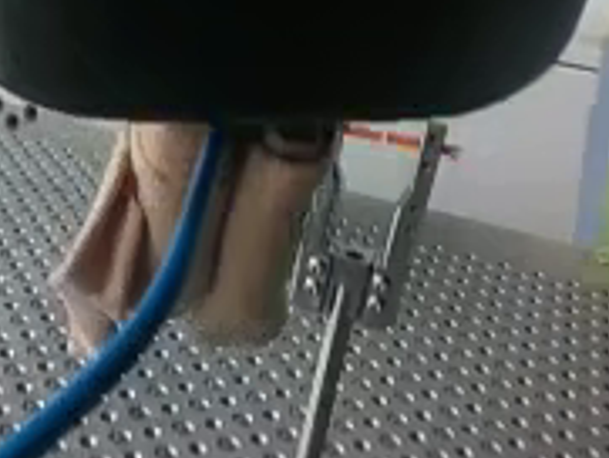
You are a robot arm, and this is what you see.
**Question:** Along the viewing direction, how far away is pixel (328,207) in inches? Tell me briefly.
**Answer:** Relative to the camera, pixel (328,207) sits at a depth of 11.9 inches.

**Question:** Can you tell if the thin clip post seen at (338,338) is closer to the camera than pixel (593,298)? (Y/N)
**Answer:** Y

**Question:** In terms of distance to the camera, which is greater: pixel (516,203) or pixel (180,449)? Tell me briefly.
**Answer:** Of pixel (516,203) and pixel (180,449), the one farther from the camera is pixel (516,203).

**Question:** Judge whether pixel (506,412) lies more than 47 inches away from the camera. (Y/N)
**Answer:** N

**Question:** From pixel (593,298), how far is the thin clip post seen at (338,338) in inches? Tell me briefly.
**Answer:** The distance separating pixel (593,298) and the thin clip post seen at (338,338) is roughly 13.4 inches.

**Question:** Give me the depth of pixel (8,324). Measure in inches. Tell me briefly.
**Answer:** The estimated depth of pixel (8,324) from the camera is 18.4 inches.

**Question:** Does pixel (482,122) sit beyond the 100 inches mark from the camera? (Y/N)
**Answer:** N

